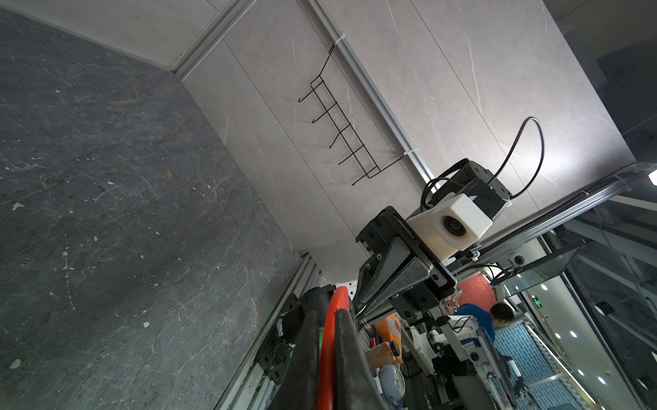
1. What's the camera's distance to pixel (x=569, y=61)? (in meters)
0.608
2. Please tell me the depth of pixel (x=81, y=339) as seen from the camera. (in meters)
0.263
3. Which sits in front relative to the camera, pixel (x=289, y=41) or pixel (x=198, y=284)?
pixel (x=198, y=284)
4. Is pixel (x=379, y=385) nearer than 2 m to the camera or not? Yes or no?
yes
5. depth of pixel (x=442, y=159)
(in meters)
0.704
6. Is the gap between the camera and pixel (x=409, y=24) smaller than 1.1 m? Yes or no?
yes
